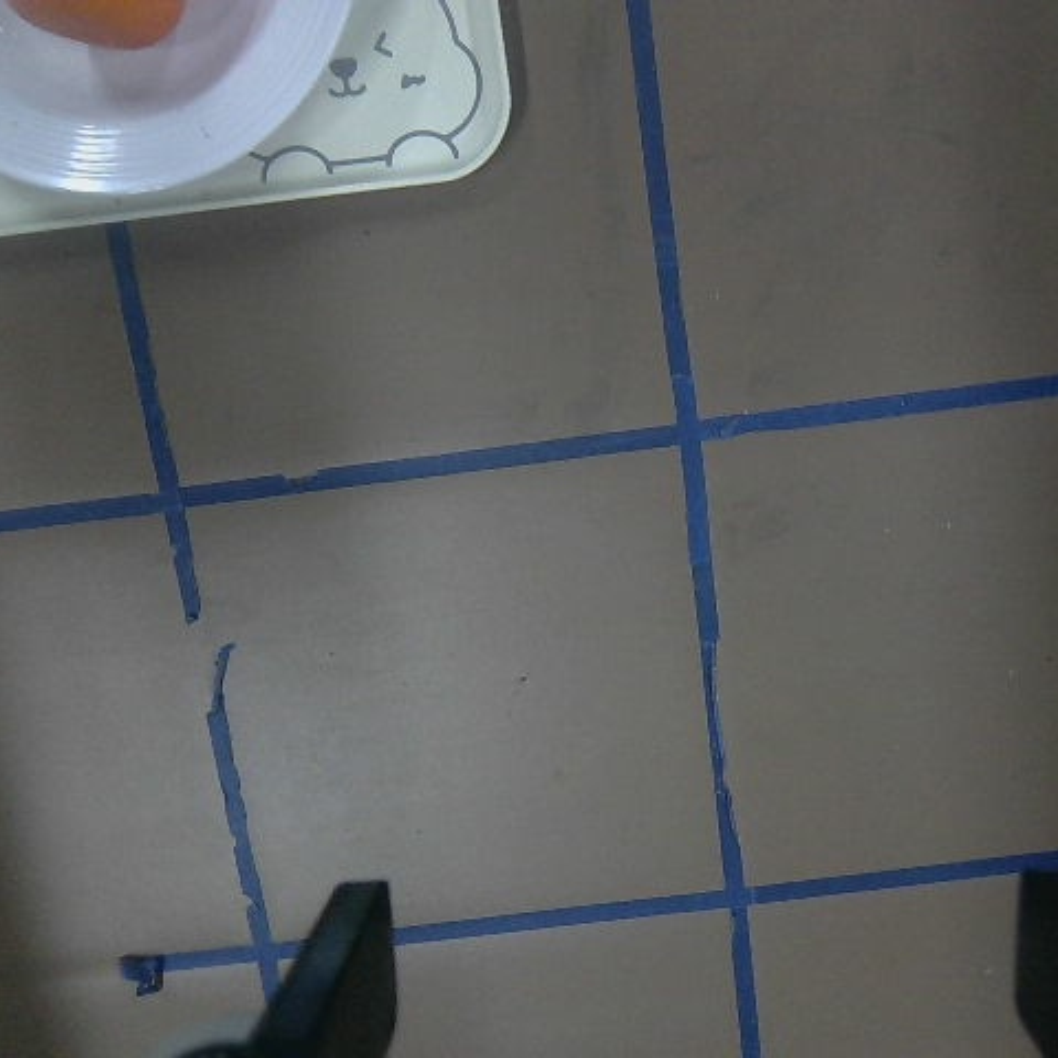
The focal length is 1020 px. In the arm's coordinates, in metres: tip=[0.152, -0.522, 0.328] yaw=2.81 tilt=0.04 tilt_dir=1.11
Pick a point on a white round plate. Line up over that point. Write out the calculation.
White round plate: at (56, 111)
Going straight down, the gripper lands at: (653, 561)
Error right in the image ~ -0.256 m
Error up in the image ~ 0.204 m
Image right, in the arm's axes = (cos(yaw), sin(yaw)) = (cos(2.81), sin(2.81)) = (-0.946, 0.326)
Image up, in the arm's axes = (-sin(yaw), cos(yaw)) = (-0.326, -0.946)
Move = error right * image right + error up * image up = -0.256 * (-0.946, 0.326) + 0.204 * (-0.326, -0.946) = (0.176, -0.276) m
Target = tip + move = (0.152, -0.522) + (0.176, -0.276) = (0.328, -0.798) m
Distance to move = sqrt(0.176**2 + (-0.276)**2) = 0.327 m
Lined up before moving (within 0.02 m)? 0.327 >= 0.02, so no
